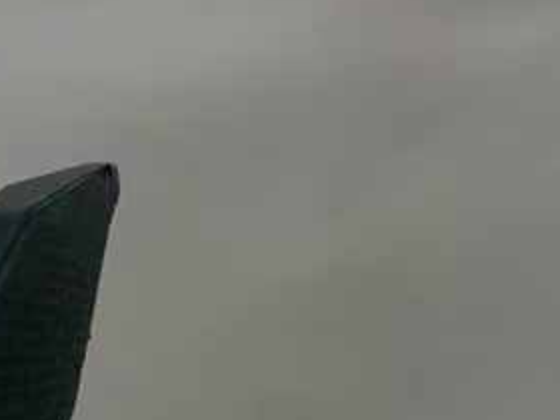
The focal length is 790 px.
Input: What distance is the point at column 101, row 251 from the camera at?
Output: 9.7 cm, roughly.
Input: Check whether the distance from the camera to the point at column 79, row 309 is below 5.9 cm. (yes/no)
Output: No.
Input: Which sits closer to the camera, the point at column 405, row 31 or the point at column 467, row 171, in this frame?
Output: The point at column 467, row 171 is nearer.
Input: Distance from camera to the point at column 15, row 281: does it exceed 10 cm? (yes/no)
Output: No.
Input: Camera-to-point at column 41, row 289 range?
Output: Its depth is about 7.7 cm.
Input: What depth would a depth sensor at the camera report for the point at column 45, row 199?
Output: 8.2 cm.
